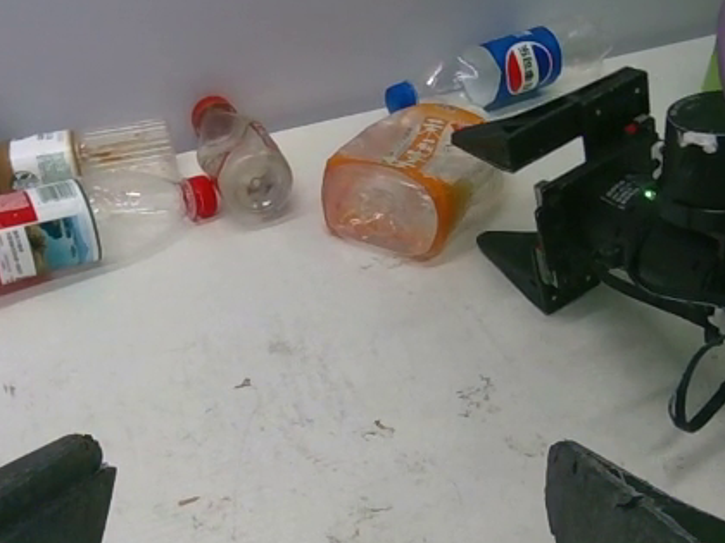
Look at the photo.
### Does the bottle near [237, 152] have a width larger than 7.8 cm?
no

